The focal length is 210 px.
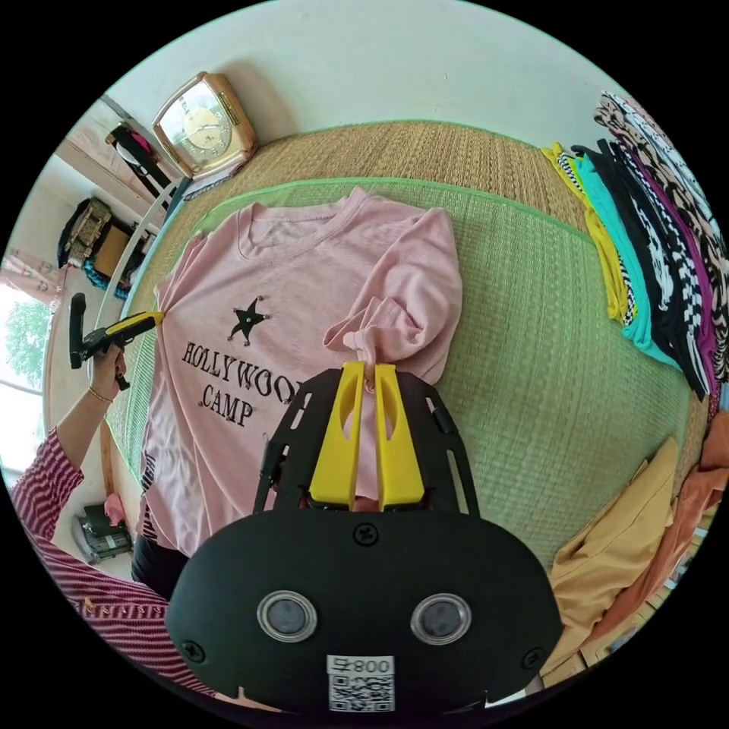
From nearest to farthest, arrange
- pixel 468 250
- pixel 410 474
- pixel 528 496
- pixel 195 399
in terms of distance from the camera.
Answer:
pixel 410 474, pixel 528 496, pixel 468 250, pixel 195 399

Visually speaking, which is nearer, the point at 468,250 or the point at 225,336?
the point at 468,250

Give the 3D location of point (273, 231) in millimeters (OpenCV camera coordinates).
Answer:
(-139, -207, 260)

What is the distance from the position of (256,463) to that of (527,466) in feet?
0.954

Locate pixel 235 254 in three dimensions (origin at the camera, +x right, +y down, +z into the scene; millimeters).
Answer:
(-207, -182, 270)

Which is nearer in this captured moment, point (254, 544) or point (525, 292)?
point (254, 544)

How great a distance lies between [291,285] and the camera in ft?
0.770

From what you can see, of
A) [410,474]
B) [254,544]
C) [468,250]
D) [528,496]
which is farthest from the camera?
[468,250]

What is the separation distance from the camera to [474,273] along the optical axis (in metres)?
0.195

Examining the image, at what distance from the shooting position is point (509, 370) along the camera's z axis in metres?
0.177

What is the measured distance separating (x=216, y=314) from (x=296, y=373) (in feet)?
0.573

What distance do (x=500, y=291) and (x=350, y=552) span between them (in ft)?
0.784

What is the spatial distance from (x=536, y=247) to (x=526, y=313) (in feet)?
0.315

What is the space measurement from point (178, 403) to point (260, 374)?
0.178m

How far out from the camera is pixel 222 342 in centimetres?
25.0

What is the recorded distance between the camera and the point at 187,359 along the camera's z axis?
0.867ft

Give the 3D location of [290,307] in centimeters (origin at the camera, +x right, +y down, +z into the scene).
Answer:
(-8.9, -7.2, 23.1)

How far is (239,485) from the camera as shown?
0.212 meters

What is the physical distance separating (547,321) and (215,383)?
0.404m

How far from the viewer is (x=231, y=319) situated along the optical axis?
252 millimetres

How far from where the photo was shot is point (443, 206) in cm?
21.2

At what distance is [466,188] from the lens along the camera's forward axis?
0.208m

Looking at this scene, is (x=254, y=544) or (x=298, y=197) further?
(x=298, y=197)
